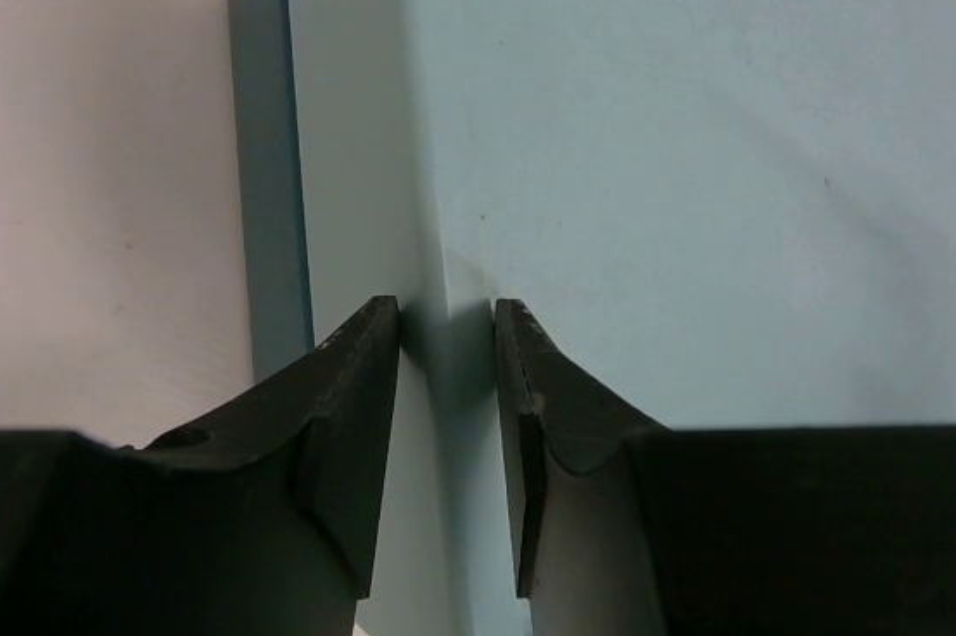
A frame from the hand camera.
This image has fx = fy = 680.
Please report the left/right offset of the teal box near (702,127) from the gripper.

Right 3.0 in.

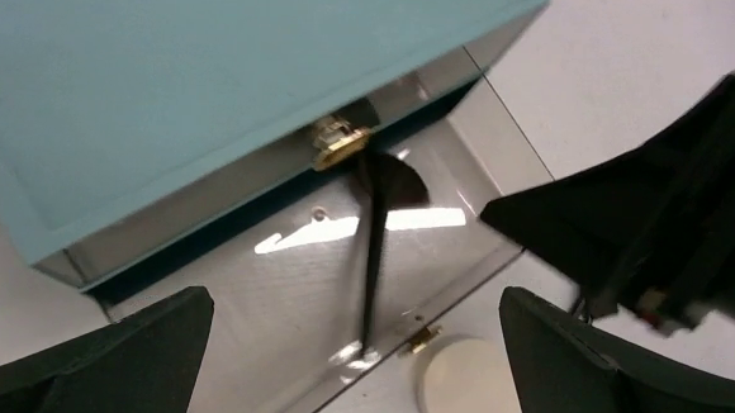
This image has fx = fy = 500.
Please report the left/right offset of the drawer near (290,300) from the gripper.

Left 2.5 in.

